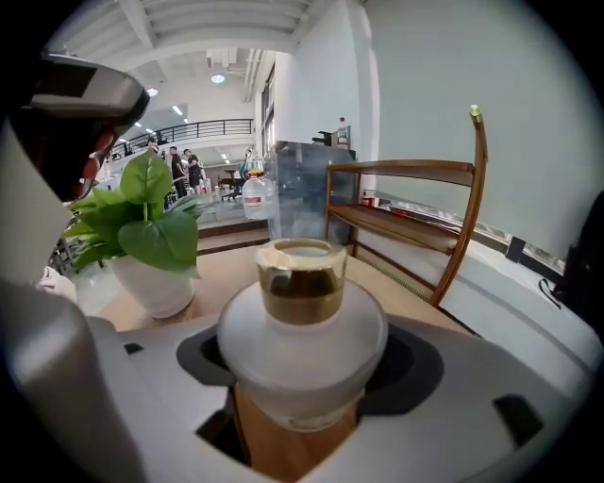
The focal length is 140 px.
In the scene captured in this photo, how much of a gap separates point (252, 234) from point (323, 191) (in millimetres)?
1008

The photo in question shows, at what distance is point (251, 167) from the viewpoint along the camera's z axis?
135.85 inches

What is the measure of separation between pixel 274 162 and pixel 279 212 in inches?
11.19

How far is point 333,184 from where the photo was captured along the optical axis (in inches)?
32.98

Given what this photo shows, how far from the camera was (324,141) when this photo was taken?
959mm

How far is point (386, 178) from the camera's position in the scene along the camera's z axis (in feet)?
2.878

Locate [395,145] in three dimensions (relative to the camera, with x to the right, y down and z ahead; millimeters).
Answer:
(608, -629, 739)

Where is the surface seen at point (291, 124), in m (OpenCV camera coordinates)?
(-0.185, -1.766, 1.792)

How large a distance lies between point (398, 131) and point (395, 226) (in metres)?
0.693

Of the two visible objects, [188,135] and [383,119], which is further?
[188,135]

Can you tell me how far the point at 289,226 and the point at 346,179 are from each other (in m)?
0.483

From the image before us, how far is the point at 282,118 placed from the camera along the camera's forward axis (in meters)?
2.077

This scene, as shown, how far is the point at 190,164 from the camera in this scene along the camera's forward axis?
3.384m

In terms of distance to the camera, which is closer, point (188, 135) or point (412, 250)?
point (412, 250)

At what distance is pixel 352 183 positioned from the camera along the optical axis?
89.2 centimetres

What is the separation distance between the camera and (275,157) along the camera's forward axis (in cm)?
68.3

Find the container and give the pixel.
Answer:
(304, 344)

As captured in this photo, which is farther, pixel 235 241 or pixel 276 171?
pixel 235 241
